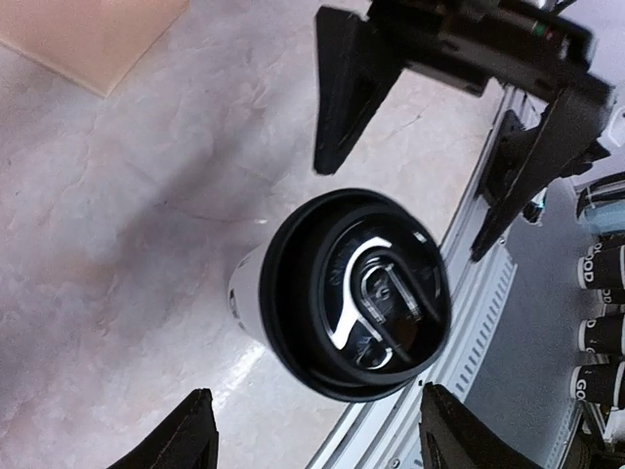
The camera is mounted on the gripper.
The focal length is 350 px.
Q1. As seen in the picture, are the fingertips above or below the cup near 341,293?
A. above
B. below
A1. B.

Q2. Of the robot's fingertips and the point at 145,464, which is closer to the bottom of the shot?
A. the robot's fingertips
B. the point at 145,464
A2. B.

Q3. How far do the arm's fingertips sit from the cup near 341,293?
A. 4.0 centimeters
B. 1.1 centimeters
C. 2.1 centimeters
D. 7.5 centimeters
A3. A.

